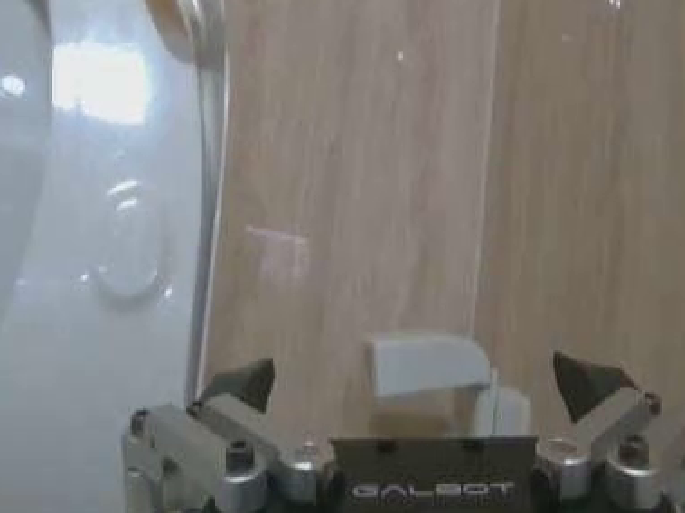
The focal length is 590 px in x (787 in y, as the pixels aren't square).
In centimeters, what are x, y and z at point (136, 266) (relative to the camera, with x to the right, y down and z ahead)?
(-8.5, 0.3, 25.1)

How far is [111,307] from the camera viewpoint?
9.62 inches

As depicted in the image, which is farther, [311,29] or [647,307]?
[311,29]

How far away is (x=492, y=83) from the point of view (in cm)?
63.3

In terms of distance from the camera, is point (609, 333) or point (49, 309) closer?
point (49, 309)

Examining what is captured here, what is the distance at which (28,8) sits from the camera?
36.2cm

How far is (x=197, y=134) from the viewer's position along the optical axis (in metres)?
0.288

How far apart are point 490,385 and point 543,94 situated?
0.225 metres

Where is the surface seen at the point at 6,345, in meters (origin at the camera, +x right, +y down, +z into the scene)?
(-0.128, 0.025, 0.236)

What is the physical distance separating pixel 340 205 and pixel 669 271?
31.4cm

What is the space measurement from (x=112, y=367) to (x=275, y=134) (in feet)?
1.217

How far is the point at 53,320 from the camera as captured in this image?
9.44 inches

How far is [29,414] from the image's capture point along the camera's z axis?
0.230 m

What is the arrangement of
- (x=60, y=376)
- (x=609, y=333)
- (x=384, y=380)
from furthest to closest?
(x=384, y=380), (x=609, y=333), (x=60, y=376)

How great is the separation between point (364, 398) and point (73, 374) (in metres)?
0.354

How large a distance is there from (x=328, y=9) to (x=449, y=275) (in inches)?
9.80

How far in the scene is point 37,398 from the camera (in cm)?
23.1

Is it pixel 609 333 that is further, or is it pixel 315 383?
pixel 315 383

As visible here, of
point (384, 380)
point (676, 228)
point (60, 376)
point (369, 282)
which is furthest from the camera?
point (369, 282)

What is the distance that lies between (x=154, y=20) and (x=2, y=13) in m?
0.113

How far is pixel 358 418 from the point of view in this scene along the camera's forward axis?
21.91 inches

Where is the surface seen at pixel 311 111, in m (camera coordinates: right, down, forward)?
(-0.030, -0.113, 0.597)

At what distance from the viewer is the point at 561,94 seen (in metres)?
0.522
